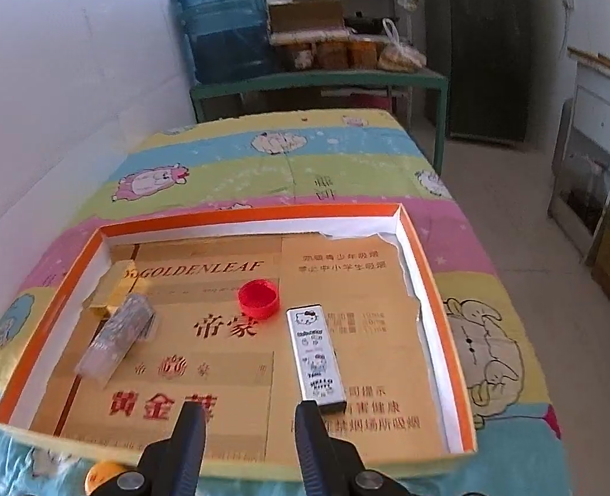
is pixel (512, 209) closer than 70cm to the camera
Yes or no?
no
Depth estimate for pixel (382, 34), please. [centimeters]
about 188.7cm
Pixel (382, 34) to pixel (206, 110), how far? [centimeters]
about 137.4cm
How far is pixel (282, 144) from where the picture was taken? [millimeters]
about 553mm
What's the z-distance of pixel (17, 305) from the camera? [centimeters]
about 29.0cm
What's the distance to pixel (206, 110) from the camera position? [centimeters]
about 115.6cm
